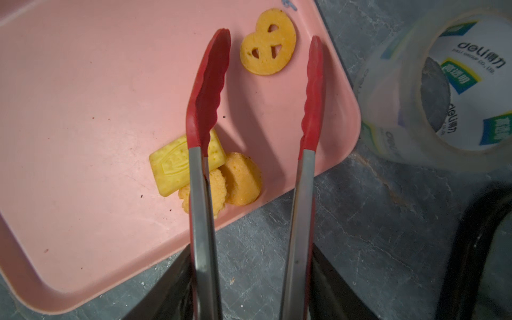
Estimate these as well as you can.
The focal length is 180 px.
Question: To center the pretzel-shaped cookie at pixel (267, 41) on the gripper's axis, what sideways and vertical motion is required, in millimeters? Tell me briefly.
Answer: Move the gripper 10 millimeters right and 99 millimeters up.

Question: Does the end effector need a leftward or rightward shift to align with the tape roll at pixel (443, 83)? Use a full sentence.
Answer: Measured against the claw, the tape roll at pixel (443, 83) lies right.

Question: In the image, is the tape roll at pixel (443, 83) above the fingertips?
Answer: Yes.

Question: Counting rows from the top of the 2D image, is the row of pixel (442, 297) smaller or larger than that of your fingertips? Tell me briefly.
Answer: The row number is larger for pixel (442, 297).

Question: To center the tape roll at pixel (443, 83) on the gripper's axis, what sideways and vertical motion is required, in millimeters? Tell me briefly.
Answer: Move 165 millimeters right and 70 millimeters up.

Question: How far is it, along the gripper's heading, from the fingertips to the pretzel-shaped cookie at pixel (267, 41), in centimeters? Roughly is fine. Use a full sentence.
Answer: The forward offset of the pretzel-shaped cookie at pixel (267, 41) from the gripper's fingertips along the tool axis is 10 centimeters.

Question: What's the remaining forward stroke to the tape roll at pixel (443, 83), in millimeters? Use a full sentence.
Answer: The forward offset of the tape roll at pixel (443, 83) from the gripper's fingertips along the tool axis is 104 millimeters.

